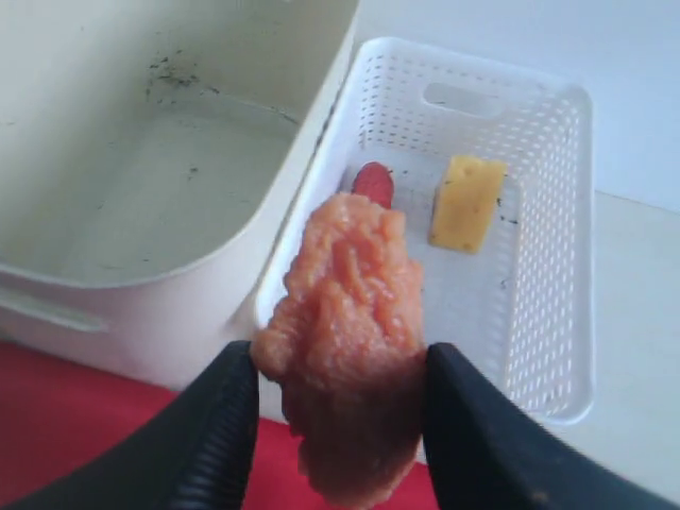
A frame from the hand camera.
the white basket at column 542, row 244 distance from viewpoint (cm) = 31.0
closest between the yellow cheese wedge at column 468, row 203 and point column 265, row 447 = point column 265, row 447
point column 380, row 283 vs point column 342, row 123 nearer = point column 380, row 283
dist point column 558, row 380 to the white basket at column 542, row 244 (cm) = 9.7
measured depth of point column 558, row 380 (cm) = 23.6
point column 185, row 69 distance from lens (cm) = 40.3
